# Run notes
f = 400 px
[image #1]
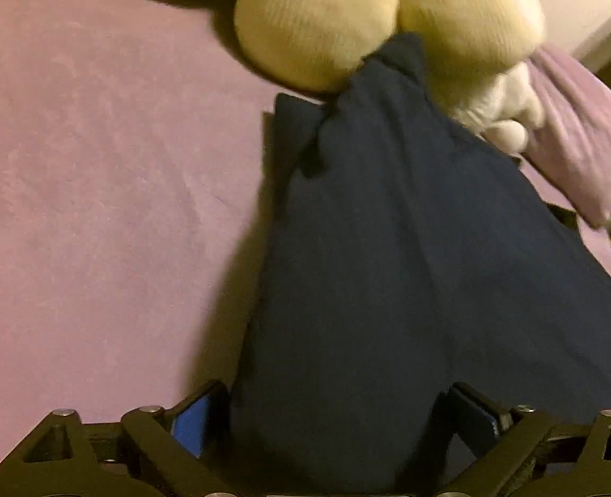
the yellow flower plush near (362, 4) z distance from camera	28.6 centimetres
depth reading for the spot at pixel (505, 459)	6.5 centimetres
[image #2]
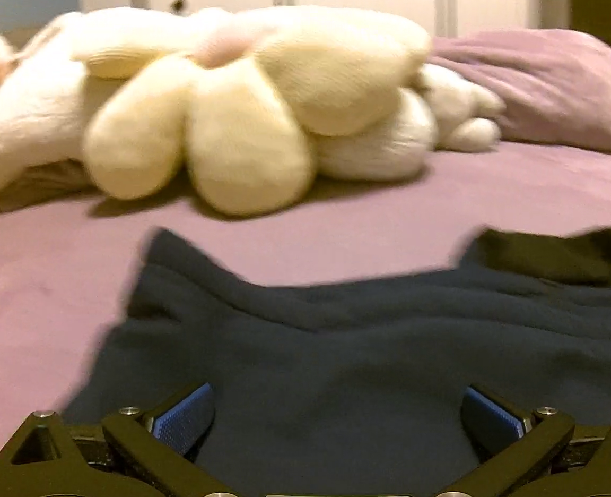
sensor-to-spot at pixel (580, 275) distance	22.1 centimetres
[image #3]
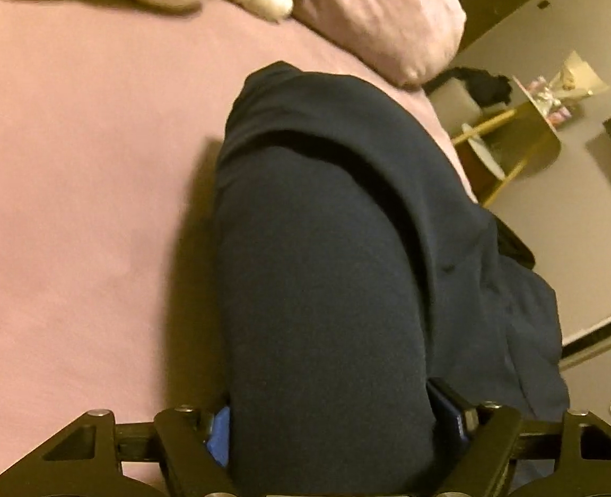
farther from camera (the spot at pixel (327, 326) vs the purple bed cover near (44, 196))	the purple bed cover near (44, 196)
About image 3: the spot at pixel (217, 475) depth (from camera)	6.6 centimetres
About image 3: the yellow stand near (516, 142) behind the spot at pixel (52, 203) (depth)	191.6 centimetres
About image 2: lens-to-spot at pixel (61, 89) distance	52.1 centimetres
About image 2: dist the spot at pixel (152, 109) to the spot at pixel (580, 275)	47.6 centimetres
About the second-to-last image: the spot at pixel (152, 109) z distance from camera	44.2 centimetres
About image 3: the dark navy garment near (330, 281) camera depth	13.4 centimetres
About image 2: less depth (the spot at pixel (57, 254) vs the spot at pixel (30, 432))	the spot at pixel (30, 432)
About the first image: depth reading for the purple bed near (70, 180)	16.1 centimetres
